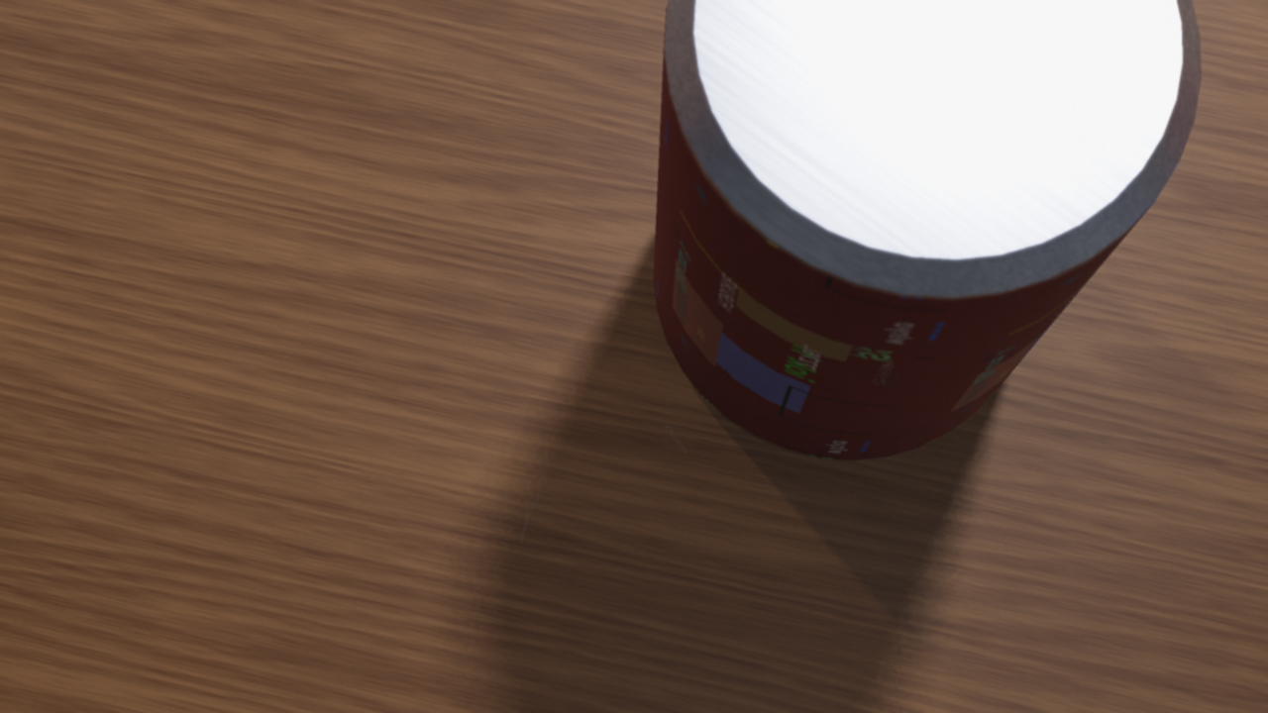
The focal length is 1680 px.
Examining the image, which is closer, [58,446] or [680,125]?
[680,125]

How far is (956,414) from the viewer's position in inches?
11.83

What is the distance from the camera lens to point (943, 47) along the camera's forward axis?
0.742 ft

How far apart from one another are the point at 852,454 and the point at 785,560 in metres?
0.024

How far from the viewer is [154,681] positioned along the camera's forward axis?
31.1 cm

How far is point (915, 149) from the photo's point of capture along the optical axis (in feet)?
0.729

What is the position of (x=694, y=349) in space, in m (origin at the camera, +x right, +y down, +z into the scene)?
(0.011, -0.001, 0.300)

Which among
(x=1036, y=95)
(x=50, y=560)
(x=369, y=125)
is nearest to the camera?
(x=1036, y=95)

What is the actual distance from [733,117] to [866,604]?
0.125 meters

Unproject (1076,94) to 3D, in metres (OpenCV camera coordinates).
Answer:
(0.059, -0.035, 0.224)

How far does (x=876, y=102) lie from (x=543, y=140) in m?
0.128

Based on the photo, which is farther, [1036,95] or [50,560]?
[50,560]

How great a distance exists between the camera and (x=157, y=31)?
1.139ft

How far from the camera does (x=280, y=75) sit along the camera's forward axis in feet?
1.131

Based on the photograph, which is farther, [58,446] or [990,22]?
[58,446]

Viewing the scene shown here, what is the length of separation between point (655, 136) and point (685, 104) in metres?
0.115

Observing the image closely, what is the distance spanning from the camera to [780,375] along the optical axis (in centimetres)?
27.5

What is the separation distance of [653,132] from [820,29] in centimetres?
11.7

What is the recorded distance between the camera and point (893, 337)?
0.239m

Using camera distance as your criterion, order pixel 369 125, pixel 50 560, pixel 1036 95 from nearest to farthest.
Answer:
pixel 1036 95 → pixel 50 560 → pixel 369 125

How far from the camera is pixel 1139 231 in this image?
1.102ft

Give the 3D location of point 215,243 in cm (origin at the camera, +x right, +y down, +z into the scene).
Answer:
(-8.4, -2.3, 33.5)

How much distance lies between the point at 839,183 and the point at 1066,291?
4.1 cm
